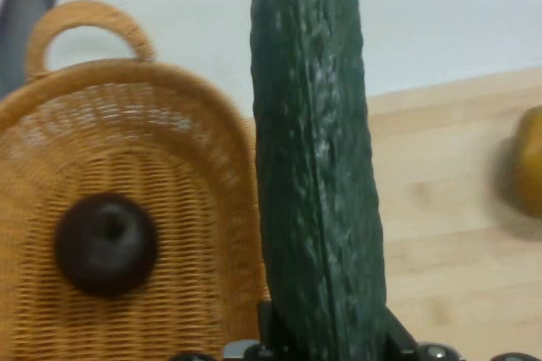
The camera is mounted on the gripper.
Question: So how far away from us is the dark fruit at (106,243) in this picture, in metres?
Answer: 0.435 metres.

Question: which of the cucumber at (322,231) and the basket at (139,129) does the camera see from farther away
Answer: The basket.

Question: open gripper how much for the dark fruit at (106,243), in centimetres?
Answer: 7.3 centimetres.

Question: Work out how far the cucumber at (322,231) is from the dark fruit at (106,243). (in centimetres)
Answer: 31.2 centimetres.

